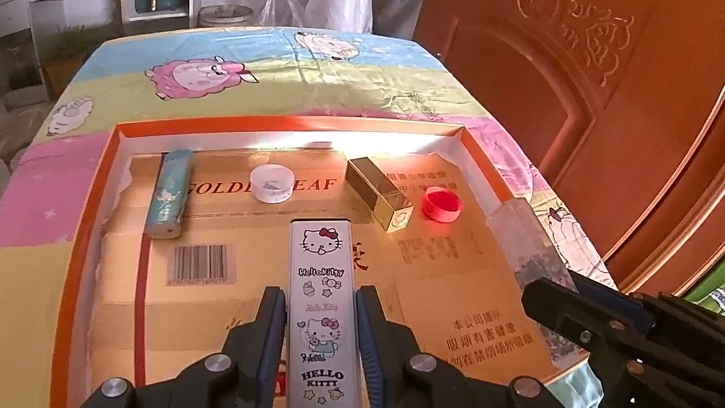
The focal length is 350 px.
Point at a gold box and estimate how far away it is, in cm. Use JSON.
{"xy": [376, 191], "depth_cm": 23.3}
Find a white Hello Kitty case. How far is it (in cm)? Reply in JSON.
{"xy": [323, 356], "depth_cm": 10.9}
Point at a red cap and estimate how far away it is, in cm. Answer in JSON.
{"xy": [442, 206], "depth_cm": 25.3}
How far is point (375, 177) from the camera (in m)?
0.243
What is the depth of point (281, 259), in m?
0.205
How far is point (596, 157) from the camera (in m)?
0.457
